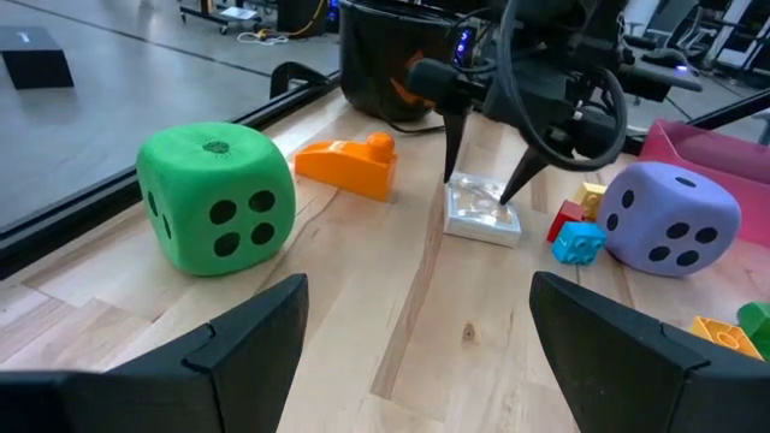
A hand sweeping in sideways from the right side of the frame would come level with which one first, the green die at (212, 168) or the purple die at (669, 214)?
a: the purple die
b: the green die
-> a
Which should a helper touch first if told to work through the objects from left to right in this photo, the green die at (212, 168) or the purple die at (669, 214)?
a: the green die
b: the purple die
-> a
